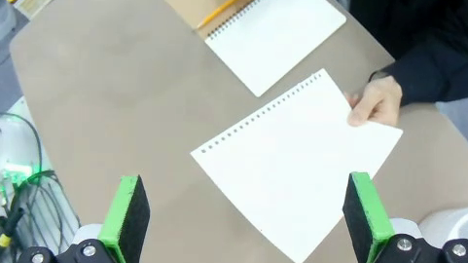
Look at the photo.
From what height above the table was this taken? 53.9 centimeters
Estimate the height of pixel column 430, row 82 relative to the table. 4.9 centimeters
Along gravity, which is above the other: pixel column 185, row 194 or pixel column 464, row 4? pixel column 464, row 4
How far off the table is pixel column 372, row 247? 42.7 centimeters
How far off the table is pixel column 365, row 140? 7.6 centimeters
